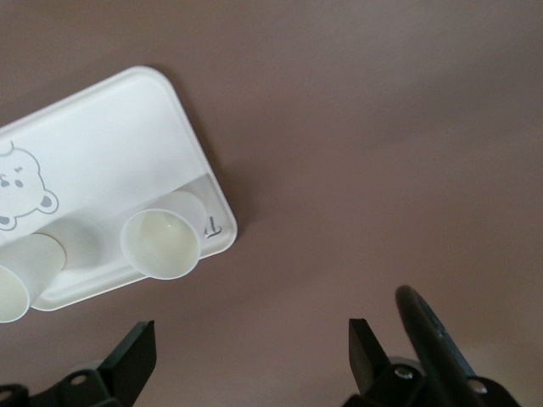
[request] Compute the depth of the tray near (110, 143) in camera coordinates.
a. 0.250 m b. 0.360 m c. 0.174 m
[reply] b
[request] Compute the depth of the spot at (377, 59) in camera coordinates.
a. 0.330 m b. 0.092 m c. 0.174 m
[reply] a
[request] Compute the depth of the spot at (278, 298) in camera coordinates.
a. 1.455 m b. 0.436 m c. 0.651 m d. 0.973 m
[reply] b
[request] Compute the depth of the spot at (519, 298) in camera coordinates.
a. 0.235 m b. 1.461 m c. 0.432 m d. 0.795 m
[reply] c
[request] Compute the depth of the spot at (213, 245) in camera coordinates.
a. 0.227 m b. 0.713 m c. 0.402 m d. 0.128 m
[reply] c
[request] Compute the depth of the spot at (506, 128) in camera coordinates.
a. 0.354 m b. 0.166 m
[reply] a
